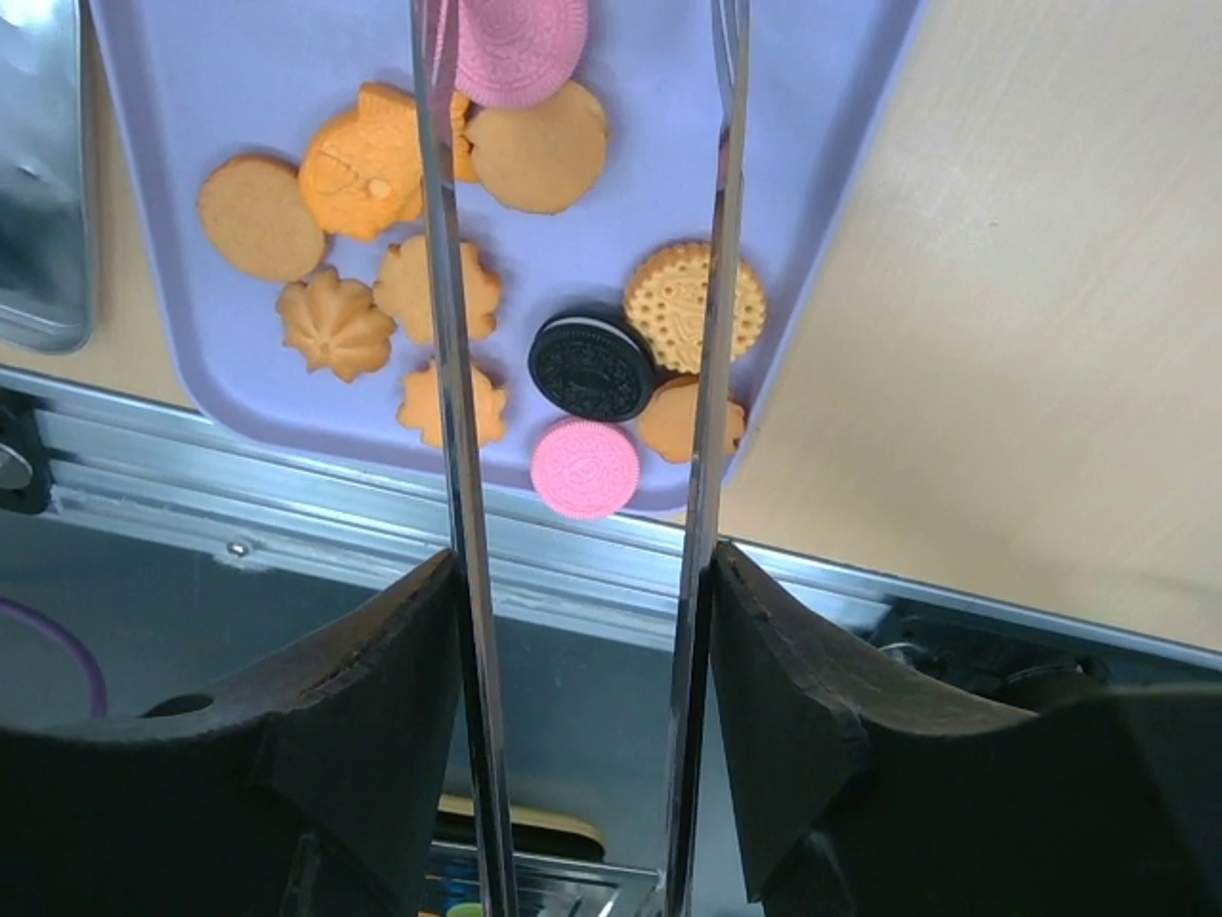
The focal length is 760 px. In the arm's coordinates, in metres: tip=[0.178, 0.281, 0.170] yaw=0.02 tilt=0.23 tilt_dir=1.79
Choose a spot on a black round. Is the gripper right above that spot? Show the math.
Black round: at (592, 363)
Going straight down, the gripper lands at: (617, 273)
Error right in the image ≈ -0.009 m
Error up in the image ≈ -0.026 m
Image right, in the arm's axes = (cos(yaw), sin(yaw)) = (cos(0.02), sin(0.02)) = (1.000, 0.020)
Image up, in the arm's axes = (-sin(yaw), cos(yaw)) = (-0.020, 1.000)
Move = error right × image right + error up × image up = -0.009 × (1.000, 0.020) + (-0.026) × (-0.020, 1.000) = (-0.008, -0.026) m
New position = tip + move = (0.178, 0.281) + (-0.008, -0.026) = (0.170, 0.255) m
Length of the move = √((-0.008)² + (-0.026)²) = 0.027 m
Lined up (within 0.02 m)? 0.027 ≥ 0.02, so no
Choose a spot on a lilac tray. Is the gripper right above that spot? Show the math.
Lilac tray: at (214, 77)
Going straight down, the gripper lands at: (617, 273)
Error right in the image ≈ -0.122 m
Error up in the image ≈ 0.063 m
Image right, in the arm's axes = (cos(yaw), sin(yaw)) = (cos(0.02), sin(0.02)) = (1.000, 0.020)
Image up, in the arm's axes = (-sin(yaw), cos(yaw)) = (-0.020, 1.000)
Move = error right × image right + error up × image up = -0.122 × (1.000, 0.020) + 0.063 × (-0.020, 1.000) = (-0.123, 0.061) m
New position = tip + move = (0.178, 0.281) + (-0.123, 0.061) = (0.055, 0.342) m
Length of the move = √((-0.123)² + 0.061²) = 0.137 m
Lined up (within 0.02 m)? 0.137 ≥ 0.02, so no
